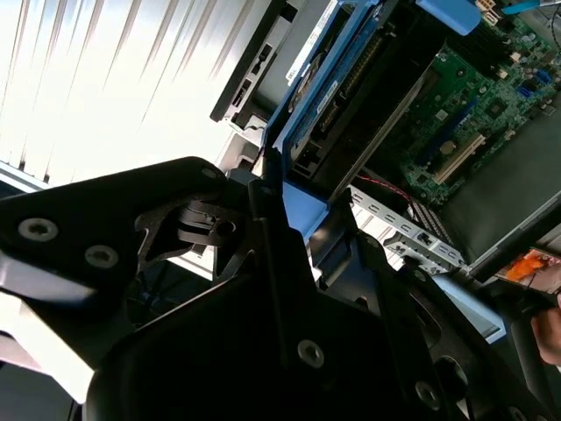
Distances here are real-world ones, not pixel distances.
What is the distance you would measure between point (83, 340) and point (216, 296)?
26mm

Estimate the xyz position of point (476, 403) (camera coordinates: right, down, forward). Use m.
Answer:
(0.052, 0.051, 0.090)

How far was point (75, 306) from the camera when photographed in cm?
6.5

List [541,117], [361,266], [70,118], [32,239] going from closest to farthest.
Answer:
1. [32,239]
2. [361,266]
3. [541,117]
4. [70,118]

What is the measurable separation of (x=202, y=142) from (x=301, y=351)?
0.48 meters

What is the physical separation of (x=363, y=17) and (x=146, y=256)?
0.11 m

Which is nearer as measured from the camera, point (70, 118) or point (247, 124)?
point (247, 124)

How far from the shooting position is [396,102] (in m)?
0.13

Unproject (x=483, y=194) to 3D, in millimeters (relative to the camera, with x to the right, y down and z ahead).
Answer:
(276, -19, 465)

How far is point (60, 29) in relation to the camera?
1.442ft

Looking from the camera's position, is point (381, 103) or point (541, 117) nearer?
point (381, 103)

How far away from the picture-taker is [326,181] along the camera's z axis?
5.64 inches

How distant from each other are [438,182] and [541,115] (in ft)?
0.48

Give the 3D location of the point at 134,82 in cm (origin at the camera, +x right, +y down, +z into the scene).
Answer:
(-19.8, -17.2, 47.1)

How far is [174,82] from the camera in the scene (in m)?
0.47

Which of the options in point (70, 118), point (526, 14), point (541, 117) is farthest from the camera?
point (70, 118)

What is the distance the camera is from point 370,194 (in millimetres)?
357

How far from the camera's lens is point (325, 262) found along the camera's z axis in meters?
0.13

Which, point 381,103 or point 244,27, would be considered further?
point 244,27

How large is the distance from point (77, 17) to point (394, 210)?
1.480ft

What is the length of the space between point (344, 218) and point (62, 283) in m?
0.10

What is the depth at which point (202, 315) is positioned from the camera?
0.228ft

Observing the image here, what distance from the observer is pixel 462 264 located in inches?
15.71
